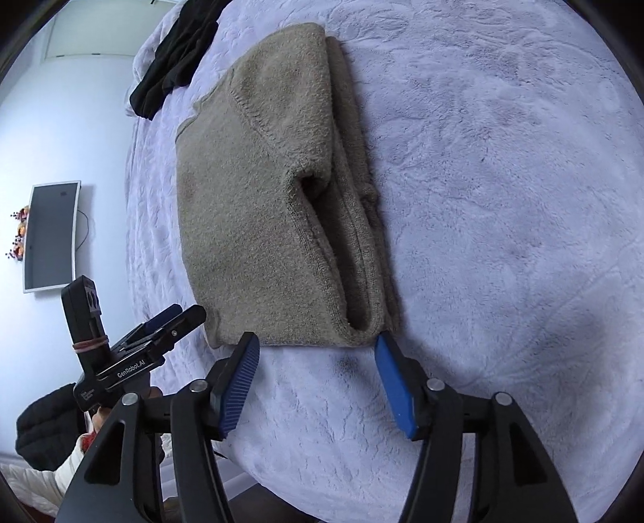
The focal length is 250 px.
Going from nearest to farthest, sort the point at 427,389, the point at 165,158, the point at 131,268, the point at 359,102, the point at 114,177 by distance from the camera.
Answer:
the point at 427,389 < the point at 359,102 < the point at 165,158 < the point at 131,268 < the point at 114,177

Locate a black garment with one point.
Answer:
(172, 68)

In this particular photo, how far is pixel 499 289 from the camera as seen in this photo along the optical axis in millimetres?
78

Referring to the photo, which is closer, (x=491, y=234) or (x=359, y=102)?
(x=491, y=234)

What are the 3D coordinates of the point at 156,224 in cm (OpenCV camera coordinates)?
(-28.3, -8.9, 36.5)

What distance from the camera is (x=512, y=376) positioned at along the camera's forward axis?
2.87 inches

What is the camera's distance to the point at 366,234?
111 millimetres

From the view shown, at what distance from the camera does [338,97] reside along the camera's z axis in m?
0.11

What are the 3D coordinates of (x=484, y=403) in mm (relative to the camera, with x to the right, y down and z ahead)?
(56, 43, 61)

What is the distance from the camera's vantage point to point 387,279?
0.369ft

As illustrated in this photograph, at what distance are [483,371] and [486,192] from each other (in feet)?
0.24

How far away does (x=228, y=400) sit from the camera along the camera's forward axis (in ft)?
0.23

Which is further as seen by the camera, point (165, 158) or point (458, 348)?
point (165, 158)

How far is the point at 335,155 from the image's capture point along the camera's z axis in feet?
0.37

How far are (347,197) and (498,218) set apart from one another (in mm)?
70

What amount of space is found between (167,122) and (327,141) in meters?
0.47

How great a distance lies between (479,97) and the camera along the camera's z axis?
0.07 meters

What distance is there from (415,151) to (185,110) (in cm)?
38.4
